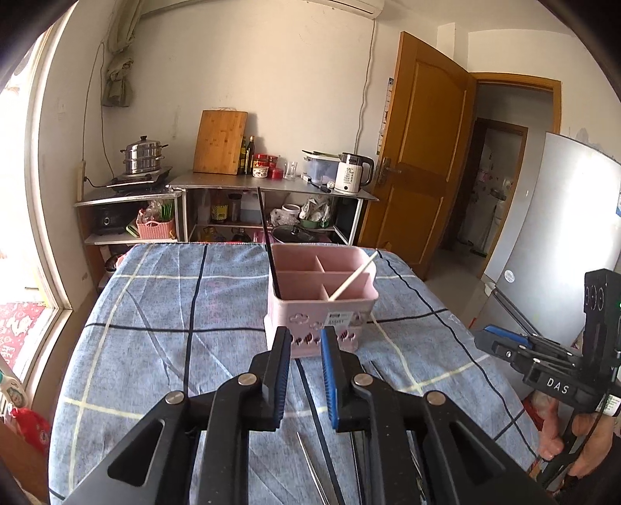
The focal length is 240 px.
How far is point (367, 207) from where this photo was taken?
1507 millimetres

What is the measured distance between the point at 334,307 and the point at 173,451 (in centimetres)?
27.5

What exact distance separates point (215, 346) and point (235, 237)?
142.5 centimetres

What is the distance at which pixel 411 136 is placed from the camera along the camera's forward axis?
4.202ft

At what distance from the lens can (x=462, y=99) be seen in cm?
115.3

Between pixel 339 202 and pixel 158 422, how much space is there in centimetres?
180.9

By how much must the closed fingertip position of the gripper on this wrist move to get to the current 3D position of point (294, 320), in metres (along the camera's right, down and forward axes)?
(-0.017, 0.029, 0.178)

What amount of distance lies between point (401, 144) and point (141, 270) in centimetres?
153.7

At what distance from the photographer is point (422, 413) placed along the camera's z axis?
0.203 feet

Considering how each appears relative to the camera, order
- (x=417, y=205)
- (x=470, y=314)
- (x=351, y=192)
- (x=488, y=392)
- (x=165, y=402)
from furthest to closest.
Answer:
(x=470, y=314) → (x=417, y=205) → (x=351, y=192) → (x=488, y=392) → (x=165, y=402)

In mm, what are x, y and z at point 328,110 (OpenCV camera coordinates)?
(142, -1139, 1408)

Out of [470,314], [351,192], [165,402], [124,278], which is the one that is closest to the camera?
[165,402]

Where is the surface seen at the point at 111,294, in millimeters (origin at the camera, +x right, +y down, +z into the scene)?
(-396, 45, 359)

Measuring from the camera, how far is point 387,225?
1621 mm

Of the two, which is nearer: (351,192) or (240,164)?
(351,192)

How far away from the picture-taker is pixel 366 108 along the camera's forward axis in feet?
4.747

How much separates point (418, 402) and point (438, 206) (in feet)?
6.387

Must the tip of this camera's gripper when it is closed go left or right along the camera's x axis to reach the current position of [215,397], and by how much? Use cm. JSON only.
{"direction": "left", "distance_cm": 3.1}

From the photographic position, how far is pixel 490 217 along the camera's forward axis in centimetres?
300.8

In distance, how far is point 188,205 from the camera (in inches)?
45.87

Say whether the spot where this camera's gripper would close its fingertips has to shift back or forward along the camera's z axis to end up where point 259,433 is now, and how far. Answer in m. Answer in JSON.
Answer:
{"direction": "forward", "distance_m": 0.099}

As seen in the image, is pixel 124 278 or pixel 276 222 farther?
pixel 276 222

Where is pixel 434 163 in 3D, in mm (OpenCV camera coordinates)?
(918, -784, 1424)

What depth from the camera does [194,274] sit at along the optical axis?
47.6 cm

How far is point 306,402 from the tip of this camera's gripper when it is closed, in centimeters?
20.2

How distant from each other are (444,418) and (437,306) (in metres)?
0.526

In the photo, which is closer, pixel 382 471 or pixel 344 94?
pixel 382 471
